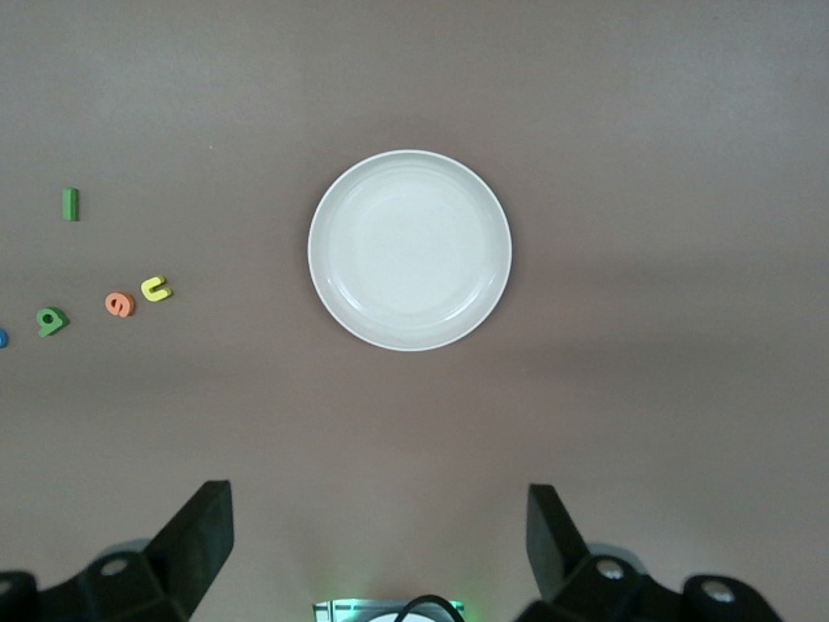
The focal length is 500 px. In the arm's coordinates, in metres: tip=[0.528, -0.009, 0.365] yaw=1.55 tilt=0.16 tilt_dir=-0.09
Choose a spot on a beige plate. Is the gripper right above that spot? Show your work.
Beige plate: at (409, 250)
Going straight down, the gripper lands at: (407, 273)
Gap right in the picture ≈ 0.004 m
Gap up in the picture ≈ 0.024 m
Picture right, in the arm's axes = (cos(yaw), sin(yaw)) = (cos(1.55), sin(1.55)) = (0.021, 1.000)
Picture up, in the arm's axes = (-sin(yaw), cos(yaw)) = (-1.000, 0.021)
Move = gap right × picture right + gap up × picture up = 0.004 × (0.021, 1.000) + 0.024 × (-1.000, 0.021) = (-0.024, 0.005) m
Goal = tip + move = (0.528, -0.009) + (-0.024, 0.005) = (0.504, -0.004) m
Length of the move = √((-0.024)² + 0.005²) = 0.025 m
Lined up (within 0.02 m)? 0.025 ≥ 0.02, so no
